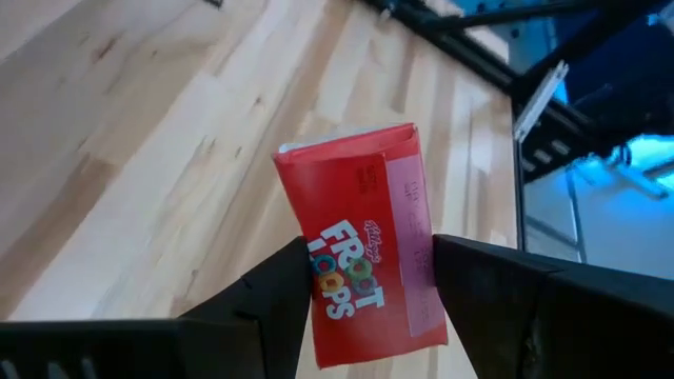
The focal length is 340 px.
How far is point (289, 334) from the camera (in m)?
0.076
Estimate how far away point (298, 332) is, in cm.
8.5
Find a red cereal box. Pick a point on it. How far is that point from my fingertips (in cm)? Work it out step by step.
Where the fingertips would meet: pixel (371, 252), depth ≈ 11.0 cm
Red cereal box: pixel (352, 177), depth ≈ 9.7 cm
Ahead = object depth - fingertip depth = 9.7 - 11.0 = -1.3 cm
Right of the fingertips ≈ -0.7 cm
Down from the fingertips ≈ -2.3 cm
Total distance = √(ahead² + right² + down²) = √((-1.3)² + (-0.7)² + (-2.3)²) = 2.7 cm
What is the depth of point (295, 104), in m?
0.437
